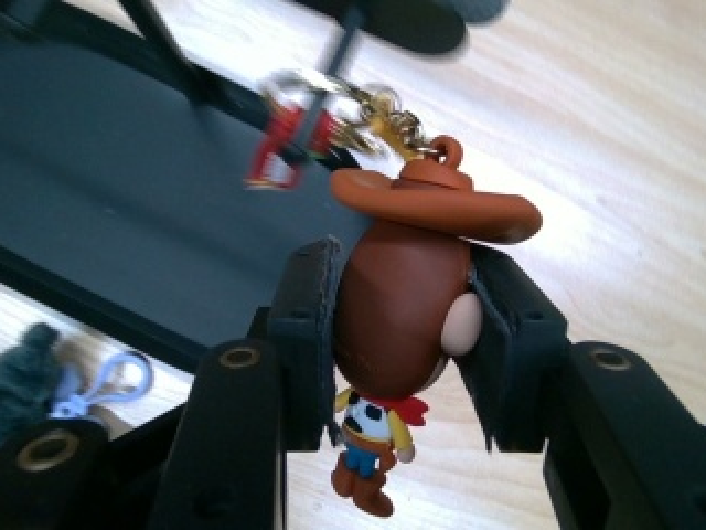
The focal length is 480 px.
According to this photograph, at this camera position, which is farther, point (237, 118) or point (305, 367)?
point (237, 118)

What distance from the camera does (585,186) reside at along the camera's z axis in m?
0.30

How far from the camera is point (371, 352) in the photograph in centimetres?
8.5

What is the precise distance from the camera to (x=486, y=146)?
0.30m

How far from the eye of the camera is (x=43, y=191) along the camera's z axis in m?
0.29

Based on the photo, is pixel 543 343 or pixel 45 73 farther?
pixel 45 73

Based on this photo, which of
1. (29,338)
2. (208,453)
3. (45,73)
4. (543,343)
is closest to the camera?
(208,453)

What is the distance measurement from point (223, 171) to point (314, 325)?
0.784 feet

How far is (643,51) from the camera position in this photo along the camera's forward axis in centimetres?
30.5

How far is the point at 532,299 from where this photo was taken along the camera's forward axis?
7.9cm

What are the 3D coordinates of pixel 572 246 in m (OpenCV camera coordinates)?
(0.138, -0.012, 0.300)

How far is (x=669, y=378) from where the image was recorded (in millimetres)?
299

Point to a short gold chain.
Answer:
[391,120]

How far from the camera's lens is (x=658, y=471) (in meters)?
0.05

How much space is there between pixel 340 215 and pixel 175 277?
106 mm

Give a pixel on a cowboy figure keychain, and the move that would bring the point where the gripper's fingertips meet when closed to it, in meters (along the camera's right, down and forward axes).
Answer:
(398,303), offset (-0.002, 0.000, -0.028)

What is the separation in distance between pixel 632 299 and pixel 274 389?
300 mm

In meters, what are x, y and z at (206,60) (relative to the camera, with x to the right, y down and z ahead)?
(-0.091, -0.127, 0.297)
